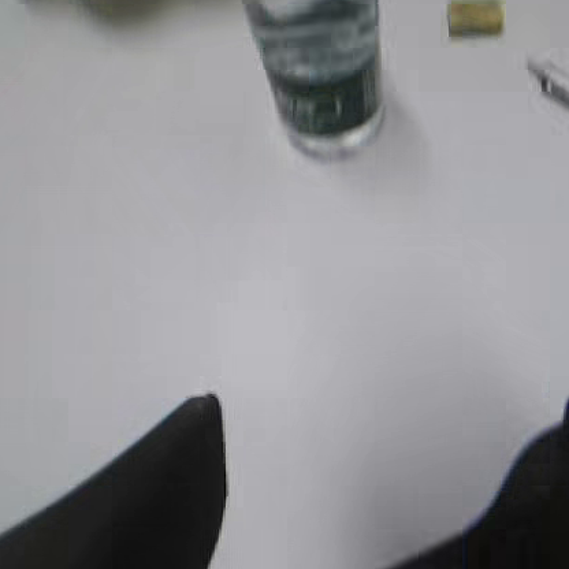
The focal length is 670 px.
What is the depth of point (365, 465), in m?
0.325
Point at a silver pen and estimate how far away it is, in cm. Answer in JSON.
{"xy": [556, 82], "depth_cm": 40.2}
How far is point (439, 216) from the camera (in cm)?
37.3
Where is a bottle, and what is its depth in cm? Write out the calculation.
Position in the image: (312, 8)
Edges: (262, 59), (379, 55)
Size in pixels = √((379 - 262)² + (59 - 55)²) = 117 px
Physical size ≈ 5.1 cm
Distance = focal length × physical size / size in pixels = 670 × 5.1 / 117 = 29.2 cm
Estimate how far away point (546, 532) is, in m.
0.311
